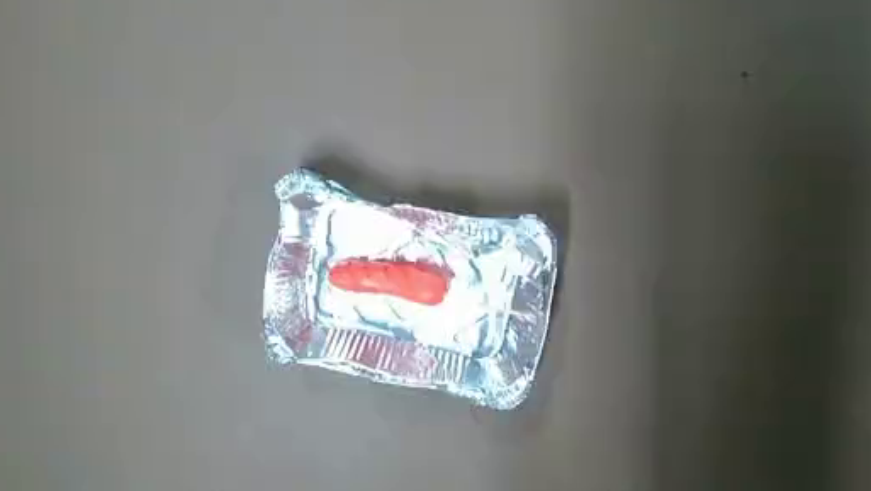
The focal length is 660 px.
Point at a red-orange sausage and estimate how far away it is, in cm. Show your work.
Location: (415, 281)
Edge pixels: (332, 267), (447, 287)
Span in the image = √((447 − 332)² + (287 − 267)²) = 117 px
Real span ≈ 9.4 cm
Distance from the camera = focal length × real span / span in the image = 660 × 9.4 / 117 = 53.0 cm
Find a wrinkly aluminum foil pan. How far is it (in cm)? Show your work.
Location: (472, 347)
Edge pixels: (269, 262), (549, 319)
Span in the image = √((549 − 269)² + (319 − 262)²) = 286 px
Real span ≈ 22.0 cm
Distance from the camera = focal length × real span / span in the image = 660 × 22.0 / 286 = 50.8 cm
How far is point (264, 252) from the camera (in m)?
0.554
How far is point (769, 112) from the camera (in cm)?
51.6
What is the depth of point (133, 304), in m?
0.567
